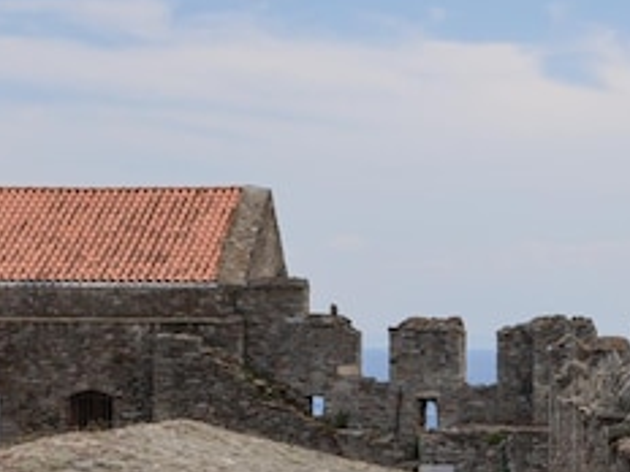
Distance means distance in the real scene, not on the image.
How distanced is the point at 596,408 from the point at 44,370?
22197 mm

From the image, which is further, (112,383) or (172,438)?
(112,383)

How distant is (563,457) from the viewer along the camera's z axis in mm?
19953

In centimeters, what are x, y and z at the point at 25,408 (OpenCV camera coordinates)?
(-544, 327, 3401)

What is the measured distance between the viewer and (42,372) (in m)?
34.0

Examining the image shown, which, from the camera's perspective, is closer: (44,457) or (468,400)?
(44,457)

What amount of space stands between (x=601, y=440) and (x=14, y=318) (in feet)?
78.1

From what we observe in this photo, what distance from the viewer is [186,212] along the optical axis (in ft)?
122

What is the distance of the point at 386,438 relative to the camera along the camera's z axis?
107 feet

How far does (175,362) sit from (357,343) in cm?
363

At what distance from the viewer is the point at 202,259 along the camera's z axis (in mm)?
35087

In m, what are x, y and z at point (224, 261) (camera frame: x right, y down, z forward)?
(-1.77, 0.51, 34.95)

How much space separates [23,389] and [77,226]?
4134 millimetres

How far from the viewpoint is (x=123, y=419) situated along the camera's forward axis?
33637 mm

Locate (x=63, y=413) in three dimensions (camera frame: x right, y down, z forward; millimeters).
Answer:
(-4728, 3372, 33973)

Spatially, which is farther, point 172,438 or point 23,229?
point 23,229

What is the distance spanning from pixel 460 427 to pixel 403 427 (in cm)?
117

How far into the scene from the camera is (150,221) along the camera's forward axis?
3690 cm

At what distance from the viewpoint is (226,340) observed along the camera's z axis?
110 ft

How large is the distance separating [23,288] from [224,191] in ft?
18.2

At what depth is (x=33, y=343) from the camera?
34.1m
